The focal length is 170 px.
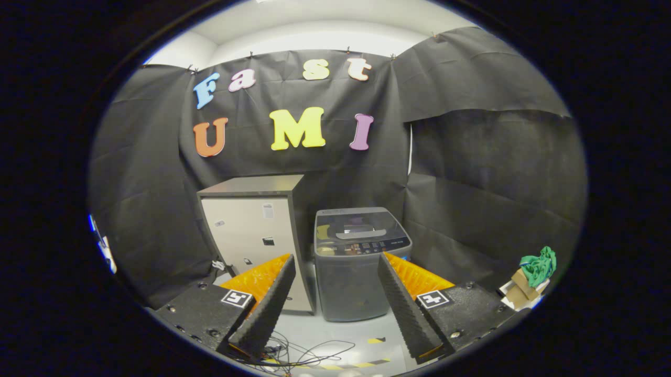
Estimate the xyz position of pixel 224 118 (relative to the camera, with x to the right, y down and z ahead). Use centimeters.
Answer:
(-83.1, -59.6, 88.3)

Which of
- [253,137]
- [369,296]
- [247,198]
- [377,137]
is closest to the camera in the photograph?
[247,198]

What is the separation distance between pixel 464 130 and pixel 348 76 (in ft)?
2.922

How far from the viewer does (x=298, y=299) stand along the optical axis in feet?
2.325

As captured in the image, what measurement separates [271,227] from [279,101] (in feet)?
3.037

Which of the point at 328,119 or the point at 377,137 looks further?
the point at 377,137

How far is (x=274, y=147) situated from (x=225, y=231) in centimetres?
70.0

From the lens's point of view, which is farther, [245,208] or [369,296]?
[369,296]

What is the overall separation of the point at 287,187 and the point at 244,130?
768 mm

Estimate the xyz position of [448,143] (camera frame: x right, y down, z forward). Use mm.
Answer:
(610, -307, 767)

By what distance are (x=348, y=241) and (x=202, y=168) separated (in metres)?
1.211

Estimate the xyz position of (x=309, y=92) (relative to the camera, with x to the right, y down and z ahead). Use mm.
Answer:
(-210, -756, 938)

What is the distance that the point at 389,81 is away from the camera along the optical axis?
98.5 centimetres

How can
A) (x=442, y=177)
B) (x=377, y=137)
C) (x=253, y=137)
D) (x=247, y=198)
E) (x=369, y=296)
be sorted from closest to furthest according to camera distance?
(x=247, y=198) → (x=369, y=296) → (x=442, y=177) → (x=253, y=137) → (x=377, y=137)

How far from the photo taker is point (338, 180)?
3.933 feet

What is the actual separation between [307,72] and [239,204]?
109.6 centimetres

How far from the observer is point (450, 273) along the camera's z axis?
76.2 centimetres

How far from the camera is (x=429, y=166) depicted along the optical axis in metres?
0.969

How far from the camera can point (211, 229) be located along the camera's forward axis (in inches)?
19.82

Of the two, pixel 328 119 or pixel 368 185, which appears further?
pixel 368 185

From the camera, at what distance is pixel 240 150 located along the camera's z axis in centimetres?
97.9

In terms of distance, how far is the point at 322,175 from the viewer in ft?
3.799

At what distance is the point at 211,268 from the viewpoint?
1032mm
